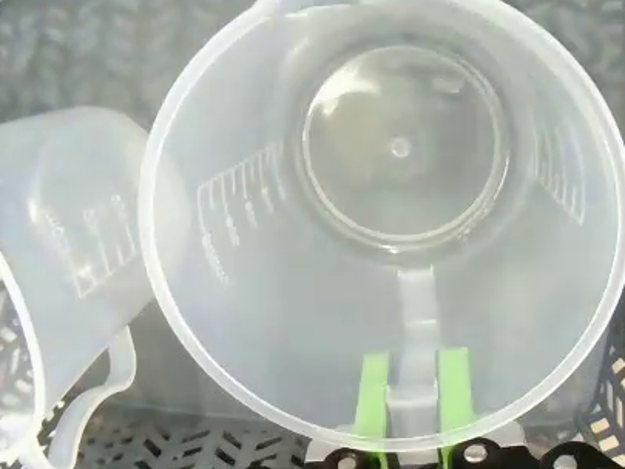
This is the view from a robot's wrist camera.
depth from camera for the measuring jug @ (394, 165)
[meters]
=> 0.198 m.
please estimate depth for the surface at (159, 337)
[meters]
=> 0.247 m.
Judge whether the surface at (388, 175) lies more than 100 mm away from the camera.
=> Yes.
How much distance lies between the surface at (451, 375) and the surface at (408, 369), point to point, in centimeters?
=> 1.3 cm.
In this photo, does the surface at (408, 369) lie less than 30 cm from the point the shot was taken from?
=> Yes.
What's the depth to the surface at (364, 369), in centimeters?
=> 13.8 cm.
